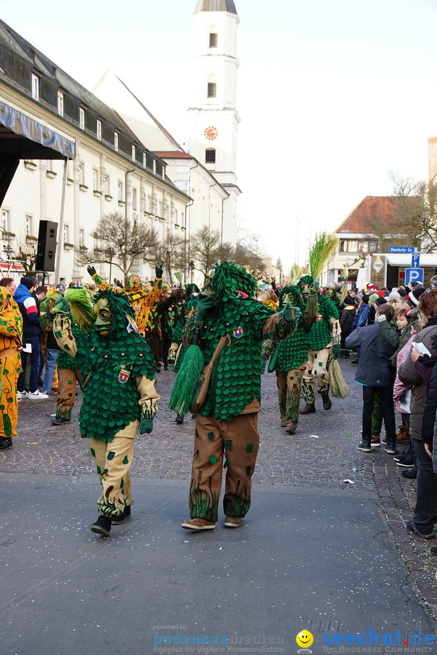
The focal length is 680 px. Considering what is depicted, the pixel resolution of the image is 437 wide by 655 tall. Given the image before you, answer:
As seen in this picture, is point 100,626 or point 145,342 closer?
point 100,626

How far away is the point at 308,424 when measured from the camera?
9797mm

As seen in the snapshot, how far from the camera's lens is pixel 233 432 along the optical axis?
5.11 metres

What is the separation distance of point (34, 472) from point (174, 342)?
393cm

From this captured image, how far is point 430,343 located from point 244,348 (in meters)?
1.36

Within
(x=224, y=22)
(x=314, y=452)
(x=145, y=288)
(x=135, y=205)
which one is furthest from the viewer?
(x=224, y=22)

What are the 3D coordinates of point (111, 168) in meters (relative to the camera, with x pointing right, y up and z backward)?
(-6.47, 9.63, -41.03)

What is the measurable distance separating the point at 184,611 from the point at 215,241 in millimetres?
48059

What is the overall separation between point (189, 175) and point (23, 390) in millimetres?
51467

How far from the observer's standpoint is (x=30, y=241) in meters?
27.4

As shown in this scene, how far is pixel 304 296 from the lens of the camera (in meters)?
9.77

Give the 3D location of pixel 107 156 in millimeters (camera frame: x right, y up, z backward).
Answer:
(-6546, 10078, -39906)

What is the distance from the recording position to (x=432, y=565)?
4508 mm

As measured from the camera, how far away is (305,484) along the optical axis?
6.46 meters

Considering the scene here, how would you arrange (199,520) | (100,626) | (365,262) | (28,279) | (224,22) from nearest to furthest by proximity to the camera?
(100,626) → (199,520) → (28,279) → (365,262) → (224,22)

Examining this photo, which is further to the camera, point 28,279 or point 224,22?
point 224,22

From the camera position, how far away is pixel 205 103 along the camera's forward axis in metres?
78.6

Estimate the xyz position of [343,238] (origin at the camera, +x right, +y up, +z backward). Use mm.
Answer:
(12125, 8644, -66000)

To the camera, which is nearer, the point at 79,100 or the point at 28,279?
the point at 28,279

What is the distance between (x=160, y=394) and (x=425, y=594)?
8.87 m

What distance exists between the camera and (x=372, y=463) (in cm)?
740

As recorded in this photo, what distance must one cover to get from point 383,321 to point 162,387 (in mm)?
6664

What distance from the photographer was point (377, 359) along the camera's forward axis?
298 inches
